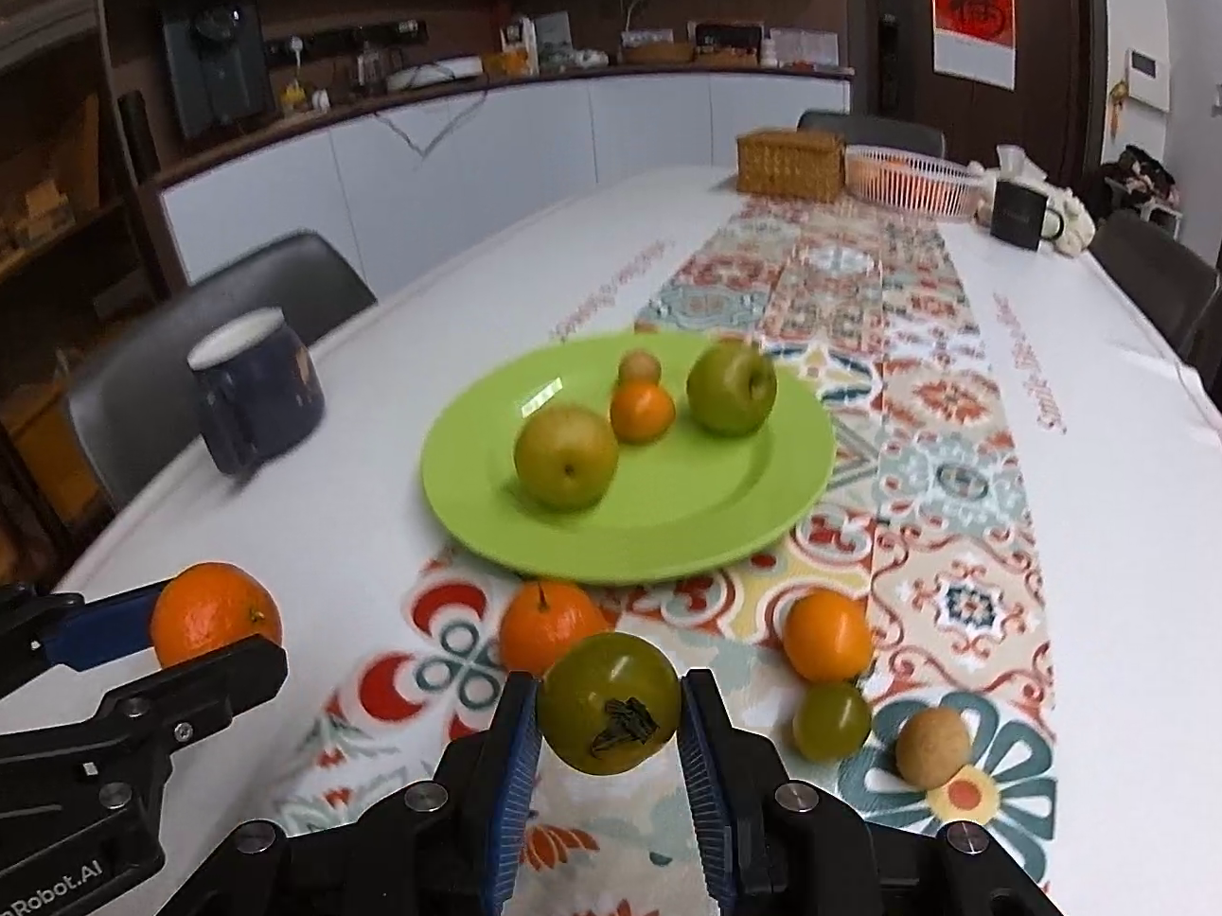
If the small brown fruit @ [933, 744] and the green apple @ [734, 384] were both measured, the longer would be the green apple.
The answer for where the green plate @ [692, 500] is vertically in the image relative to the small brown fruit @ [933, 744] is up.
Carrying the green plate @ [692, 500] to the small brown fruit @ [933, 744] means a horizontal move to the right in the frame.
